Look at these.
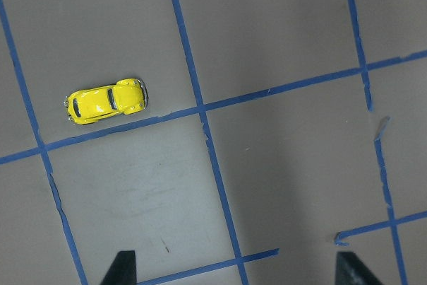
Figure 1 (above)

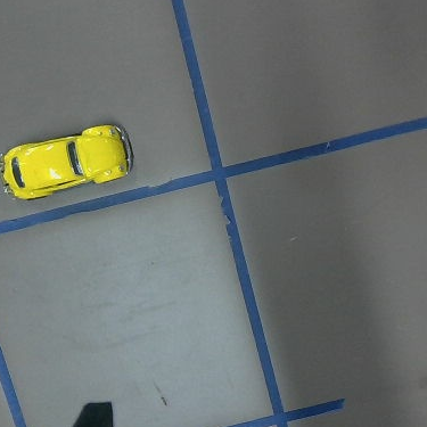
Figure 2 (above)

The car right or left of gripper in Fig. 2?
left
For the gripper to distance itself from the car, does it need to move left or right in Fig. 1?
right
